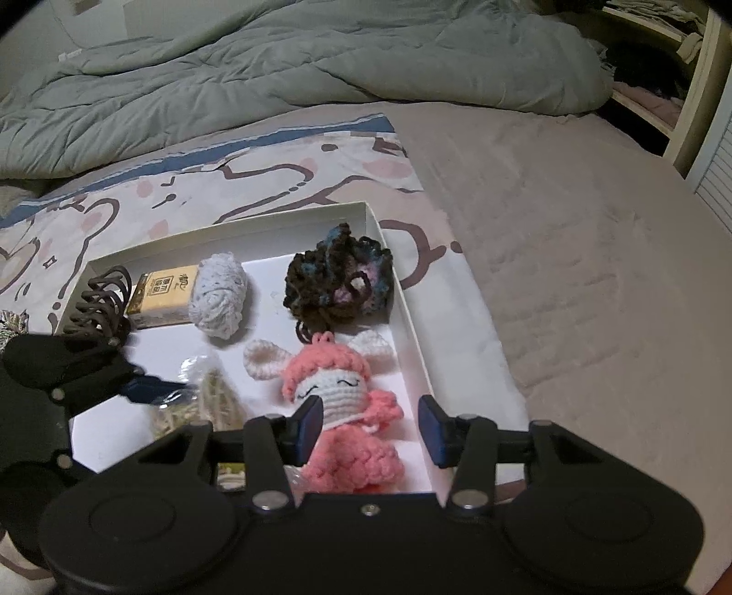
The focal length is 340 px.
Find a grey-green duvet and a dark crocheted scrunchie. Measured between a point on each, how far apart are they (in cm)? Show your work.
Grey-green duvet: pixel (275, 69), depth ≈ 54.5 cm
Dark crocheted scrunchie: pixel (339, 279), depth ≈ 25.3 cm
Offset across the image ≈ 51.6 cm
Depth offset = 54.5 − 25.3 = 29.2 cm
Straight-line distance = √(offset across the image² + depth offset²) = √(51.6² + 29.2²) = 59.3 cm
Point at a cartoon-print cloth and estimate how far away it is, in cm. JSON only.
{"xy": [256, 183], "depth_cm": 40.9}
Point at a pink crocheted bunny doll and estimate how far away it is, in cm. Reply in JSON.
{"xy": [348, 412], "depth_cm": 19.5}
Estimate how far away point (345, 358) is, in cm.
20.4
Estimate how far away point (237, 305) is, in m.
0.259
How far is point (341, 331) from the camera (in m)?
0.273
